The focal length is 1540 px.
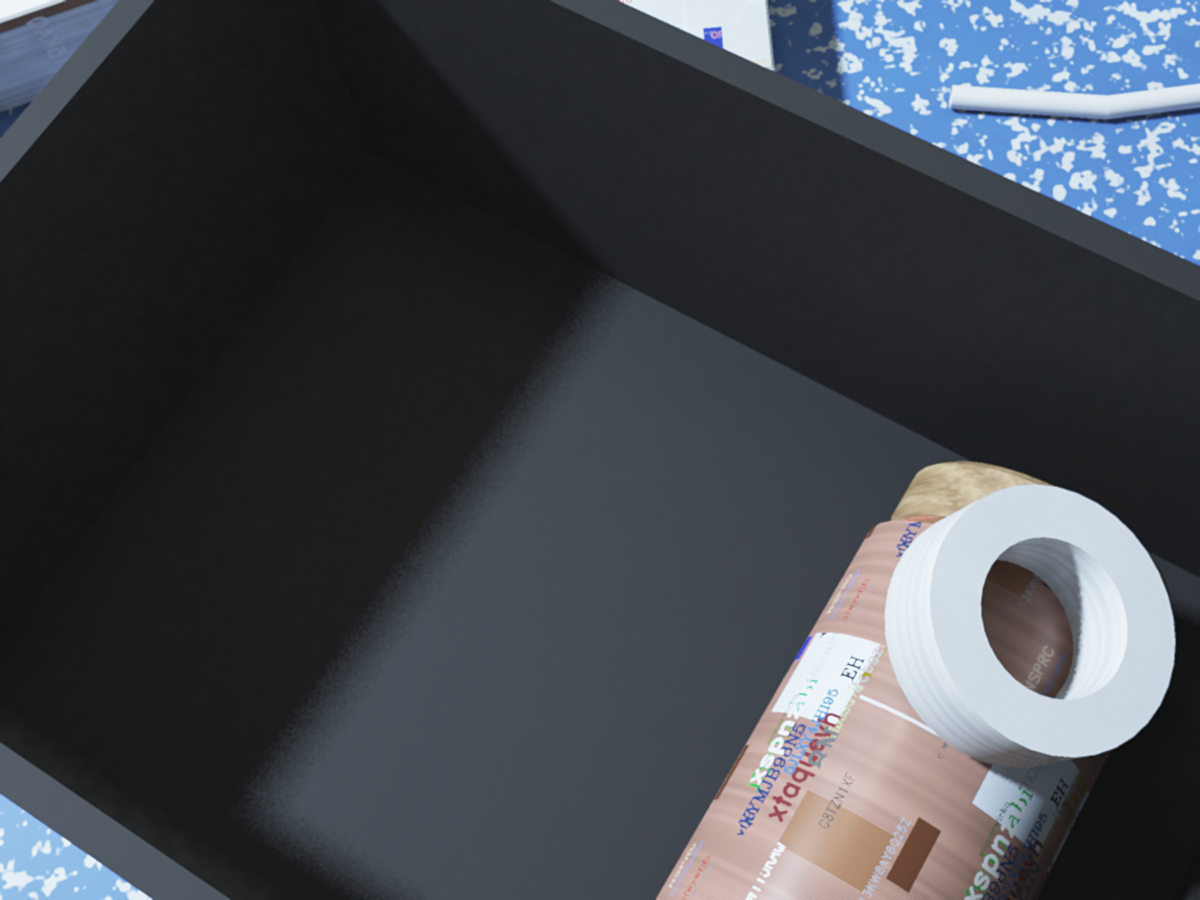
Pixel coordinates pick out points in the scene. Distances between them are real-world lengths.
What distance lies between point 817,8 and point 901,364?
0.470 ft

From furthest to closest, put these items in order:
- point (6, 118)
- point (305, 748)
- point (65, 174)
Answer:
point (6, 118), point (305, 748), point (65, 174)

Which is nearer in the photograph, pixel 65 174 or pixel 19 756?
pixel 19 756

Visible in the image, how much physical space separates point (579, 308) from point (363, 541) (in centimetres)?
8.9

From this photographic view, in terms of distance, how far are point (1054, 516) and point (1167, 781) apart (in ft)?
0.351

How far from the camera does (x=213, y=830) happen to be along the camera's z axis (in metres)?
0.386

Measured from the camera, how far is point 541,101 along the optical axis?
14.65 inches

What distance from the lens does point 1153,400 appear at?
333mm

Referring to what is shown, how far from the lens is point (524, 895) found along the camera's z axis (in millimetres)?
375

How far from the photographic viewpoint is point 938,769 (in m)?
0.311

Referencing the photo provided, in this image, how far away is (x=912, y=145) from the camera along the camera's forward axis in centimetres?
31.1

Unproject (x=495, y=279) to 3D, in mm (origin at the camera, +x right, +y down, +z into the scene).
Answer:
(-30, -49, 440)

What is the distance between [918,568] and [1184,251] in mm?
182

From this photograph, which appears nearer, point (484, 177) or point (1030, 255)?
point (1030, 255)

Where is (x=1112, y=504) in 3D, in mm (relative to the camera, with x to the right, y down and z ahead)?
(128, 14, 385)

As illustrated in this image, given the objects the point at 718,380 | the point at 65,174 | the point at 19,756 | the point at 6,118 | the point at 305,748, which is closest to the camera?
the point at 19,756

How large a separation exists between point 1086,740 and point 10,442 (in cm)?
25.2

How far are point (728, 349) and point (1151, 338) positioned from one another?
0.136 metres

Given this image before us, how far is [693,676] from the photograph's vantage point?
0.392 meters

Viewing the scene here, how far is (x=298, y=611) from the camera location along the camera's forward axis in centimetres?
40.6

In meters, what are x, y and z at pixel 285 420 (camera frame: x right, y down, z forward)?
(-0.087, -0.008, 0.428)

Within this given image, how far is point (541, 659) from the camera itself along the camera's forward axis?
1.302ft

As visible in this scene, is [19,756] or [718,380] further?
[718,380]
